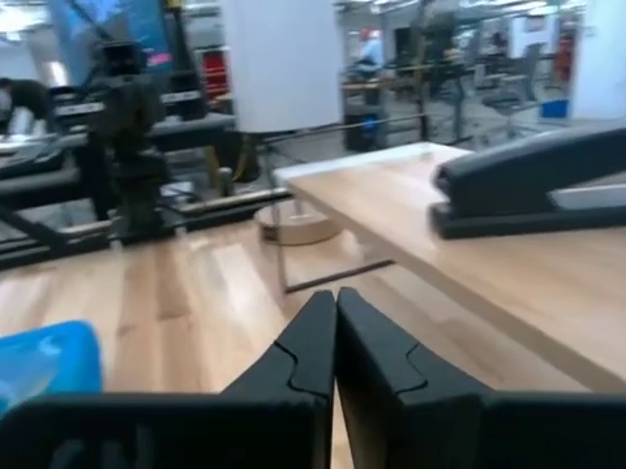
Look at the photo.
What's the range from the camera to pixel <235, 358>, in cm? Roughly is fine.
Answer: about 37cm
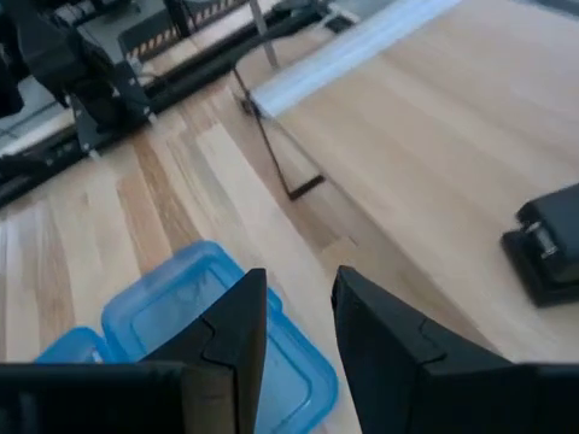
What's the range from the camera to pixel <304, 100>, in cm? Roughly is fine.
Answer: about 29cm
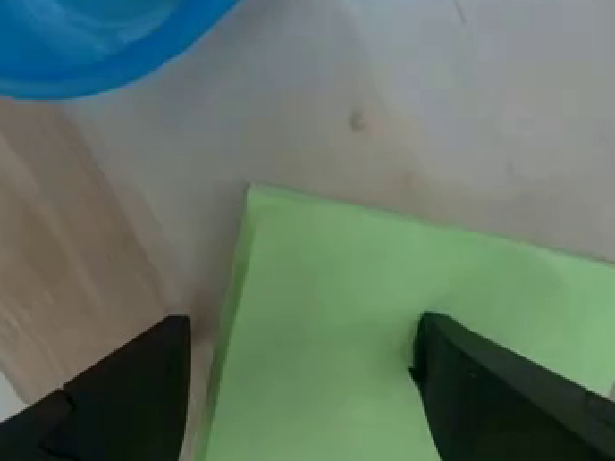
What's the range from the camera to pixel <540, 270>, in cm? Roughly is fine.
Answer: about 10cm
